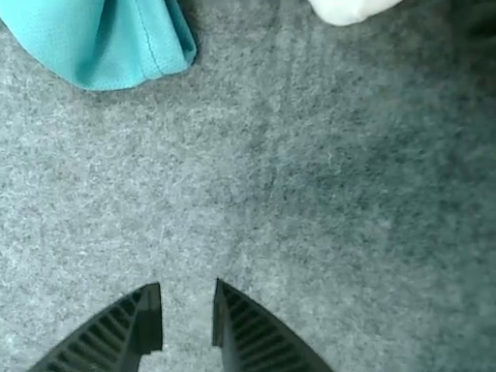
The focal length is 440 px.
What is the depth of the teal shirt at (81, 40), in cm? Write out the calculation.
Real size ≈ 6.1 cm
Edges: (16, 40), (194, 40)
Apparent size = 194 − 16 = 178 px
Depth = focal length × real size ÷ apparent size = 440 × 6.1 ÷ 178 = 15.1 cm
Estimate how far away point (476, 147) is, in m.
0.148
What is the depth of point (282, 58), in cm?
15.6
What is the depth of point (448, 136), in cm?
15.0
